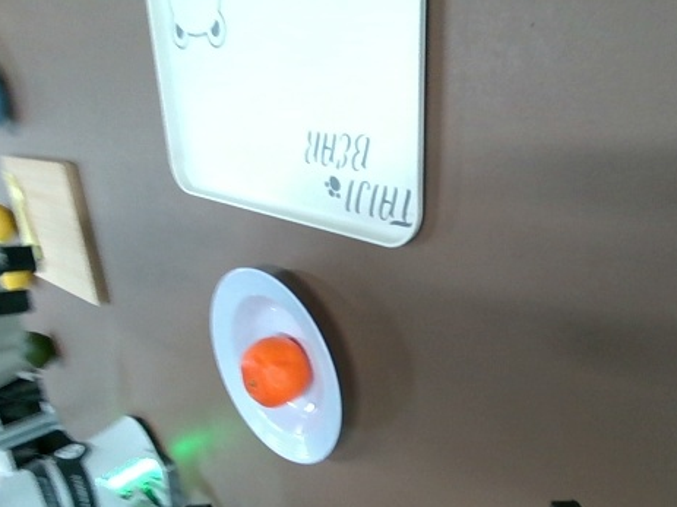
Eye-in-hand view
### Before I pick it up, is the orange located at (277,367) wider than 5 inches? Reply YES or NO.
NO.

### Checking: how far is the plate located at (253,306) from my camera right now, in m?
Roughly 0.605 meters from the viewpoint.

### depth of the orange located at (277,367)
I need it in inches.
About 22.3 inches.

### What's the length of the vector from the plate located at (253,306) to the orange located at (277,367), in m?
That's roughly 0.081 meters.

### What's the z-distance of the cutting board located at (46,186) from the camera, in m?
That's 0.955 meters.

